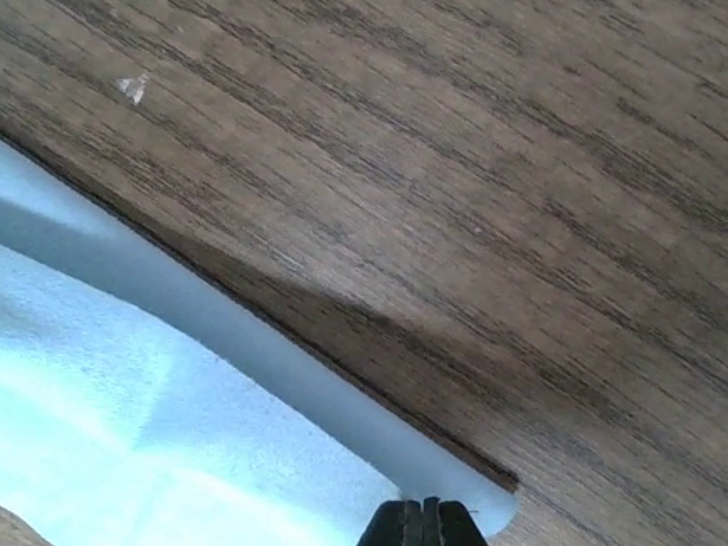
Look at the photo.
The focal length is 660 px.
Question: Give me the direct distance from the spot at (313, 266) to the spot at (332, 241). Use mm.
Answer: about 6 millimeters

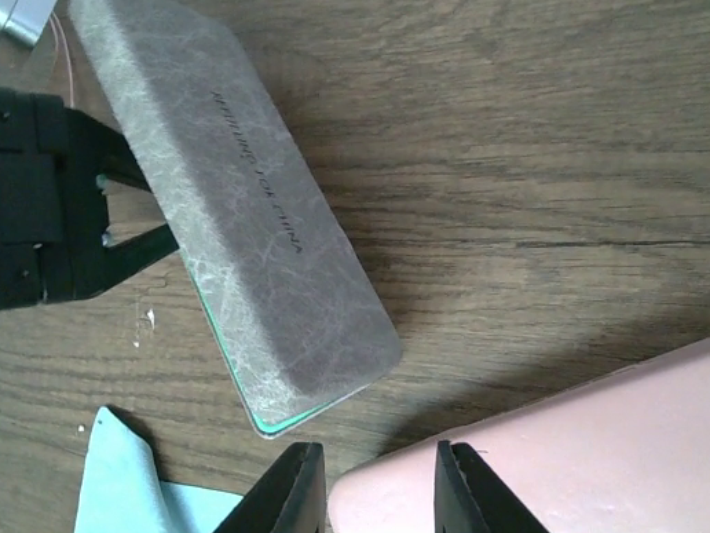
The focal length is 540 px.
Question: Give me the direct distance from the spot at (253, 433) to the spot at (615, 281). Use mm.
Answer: about 170 millimeters

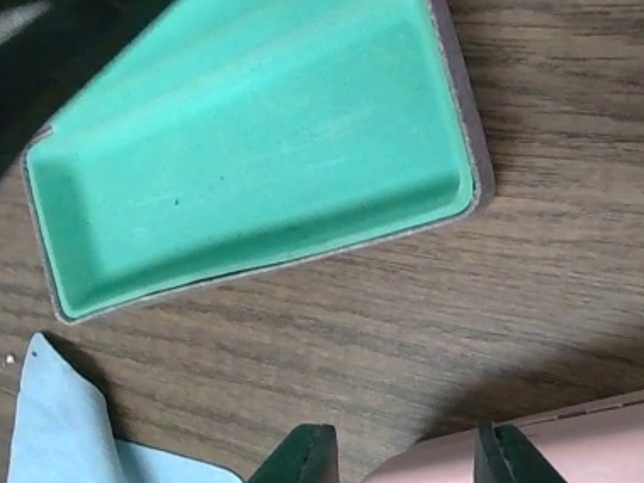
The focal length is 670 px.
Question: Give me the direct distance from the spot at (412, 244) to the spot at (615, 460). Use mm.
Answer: about 78 millimeters

